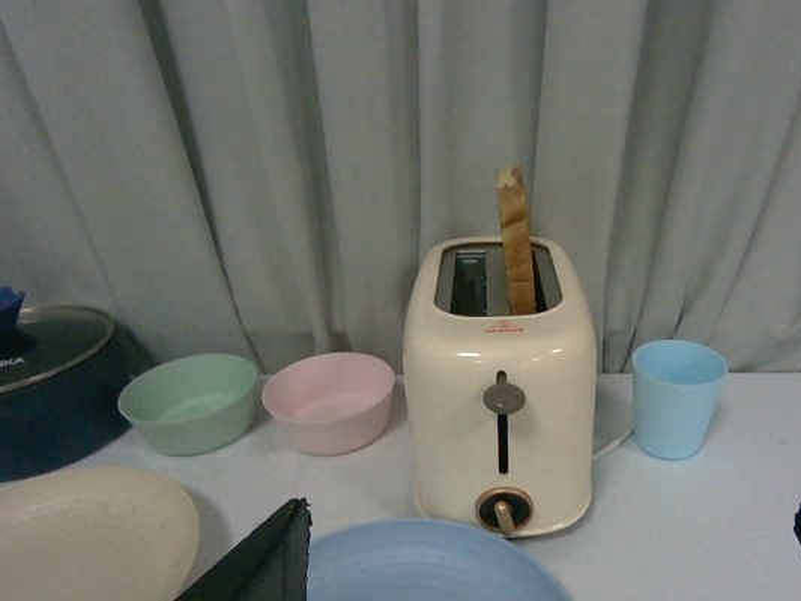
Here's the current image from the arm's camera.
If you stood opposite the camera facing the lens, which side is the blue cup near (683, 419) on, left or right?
left
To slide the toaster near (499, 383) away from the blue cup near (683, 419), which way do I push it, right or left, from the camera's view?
left
